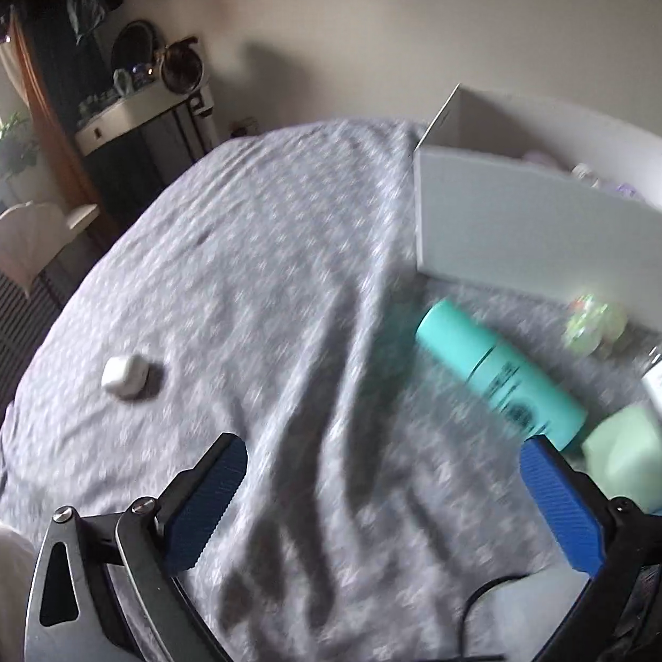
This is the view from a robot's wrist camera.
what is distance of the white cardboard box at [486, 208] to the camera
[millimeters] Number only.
192

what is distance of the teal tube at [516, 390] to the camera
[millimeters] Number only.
176

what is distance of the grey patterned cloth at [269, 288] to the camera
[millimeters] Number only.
272

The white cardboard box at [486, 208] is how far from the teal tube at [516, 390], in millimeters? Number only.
114

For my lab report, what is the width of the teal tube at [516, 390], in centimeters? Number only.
3.5

